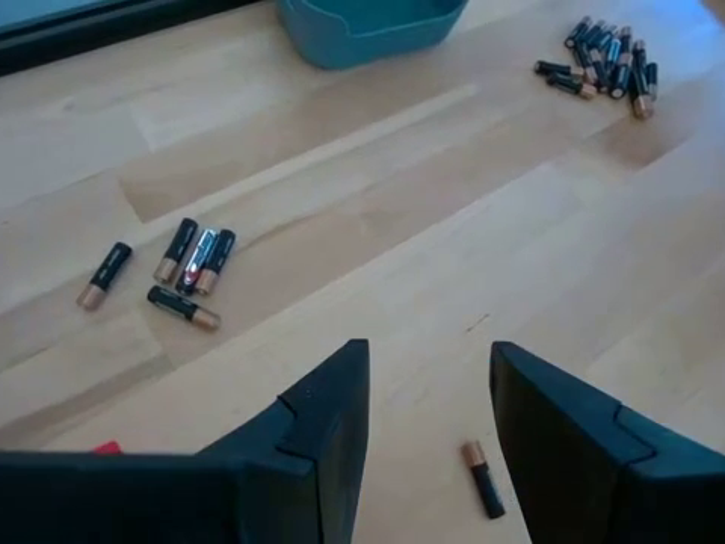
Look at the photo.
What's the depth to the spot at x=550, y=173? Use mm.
387 millimetres

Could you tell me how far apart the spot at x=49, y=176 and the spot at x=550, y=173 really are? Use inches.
14.1 inches

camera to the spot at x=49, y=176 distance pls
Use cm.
31.1 centimetres

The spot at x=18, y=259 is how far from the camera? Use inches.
11.3 inches

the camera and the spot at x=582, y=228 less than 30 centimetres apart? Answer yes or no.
No

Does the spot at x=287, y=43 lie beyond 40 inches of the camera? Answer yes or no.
No

